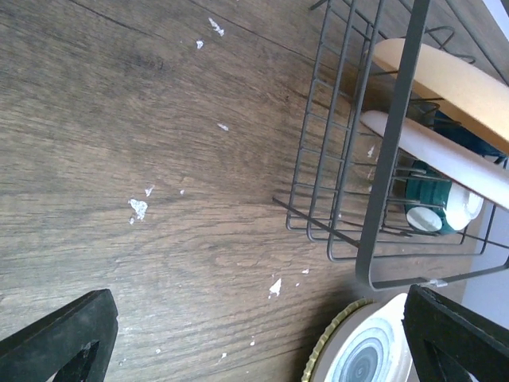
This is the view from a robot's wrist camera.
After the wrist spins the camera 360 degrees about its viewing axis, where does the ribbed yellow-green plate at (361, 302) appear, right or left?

right

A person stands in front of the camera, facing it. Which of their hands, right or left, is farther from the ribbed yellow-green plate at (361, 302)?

right

